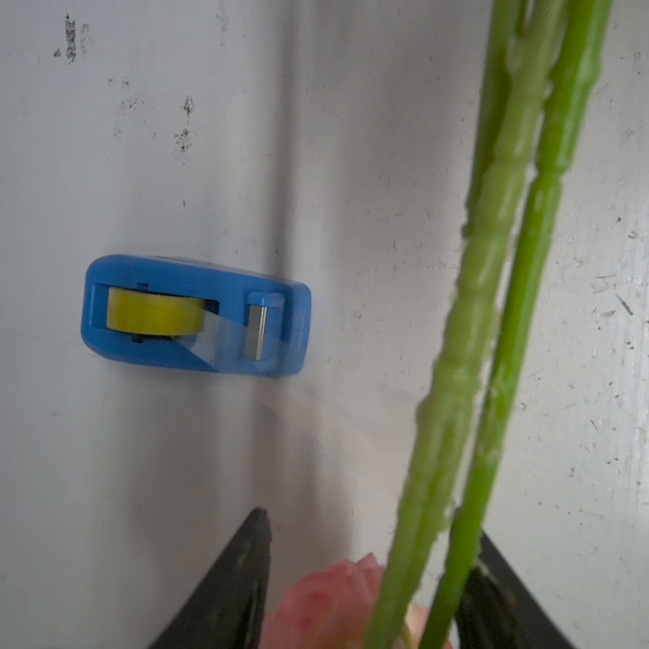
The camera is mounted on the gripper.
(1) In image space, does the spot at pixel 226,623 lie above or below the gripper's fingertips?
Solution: The spot at pixel 226,623 appears below the gripper's fingertips in the picture.
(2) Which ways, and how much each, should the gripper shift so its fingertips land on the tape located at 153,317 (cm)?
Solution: For the tool tip to get to the tape located at 153,317, move it 9.8 cm left, 0.8 cm up and 9.7 cm forward.
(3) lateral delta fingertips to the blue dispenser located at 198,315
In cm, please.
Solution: Centering the tool tip on the blue dispenser located at 198,315 calls for a sideways translation of 8.3 cm left.
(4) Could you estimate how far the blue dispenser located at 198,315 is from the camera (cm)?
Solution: The range from the camera to the blue dispenser located at 198,315 is 19.3 cm.
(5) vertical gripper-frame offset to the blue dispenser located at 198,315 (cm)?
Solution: The vertical component of the blue dispenser located at 198,315's offset from the gripper axis, in the wrist image, is 0.2 cm up.
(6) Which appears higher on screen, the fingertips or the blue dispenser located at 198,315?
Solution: In the frame, the blue dispenser located at 198,315 appears higher than the fingertips.
